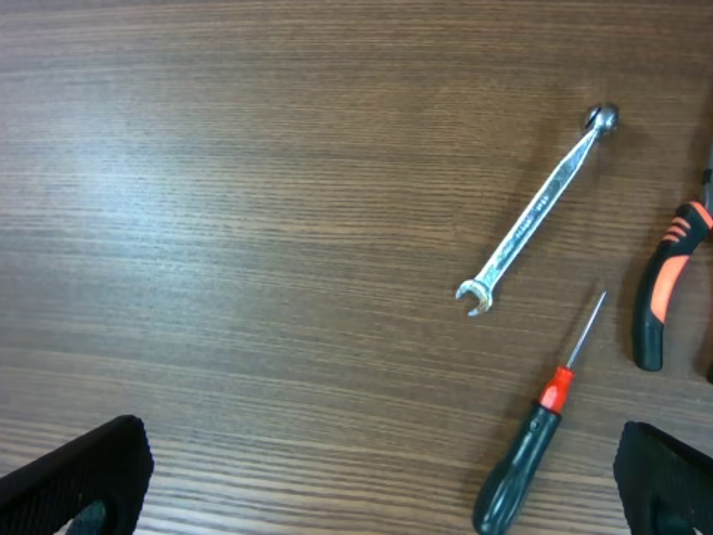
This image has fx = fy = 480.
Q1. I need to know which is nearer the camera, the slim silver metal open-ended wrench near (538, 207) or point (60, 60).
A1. Going with the slim silver metal open-ended wrench near (538, 207).

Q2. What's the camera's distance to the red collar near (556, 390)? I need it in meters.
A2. Roughly 0.249 meters.

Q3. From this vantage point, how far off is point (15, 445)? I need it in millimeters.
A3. I'd say 323 millimeters.

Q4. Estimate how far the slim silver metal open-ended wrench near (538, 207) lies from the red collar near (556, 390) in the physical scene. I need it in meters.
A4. Roughly 0.097 meters in a straight line.

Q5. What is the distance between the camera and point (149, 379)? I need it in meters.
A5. Depth: 0.308 meters.

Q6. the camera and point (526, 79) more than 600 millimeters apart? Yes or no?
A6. no

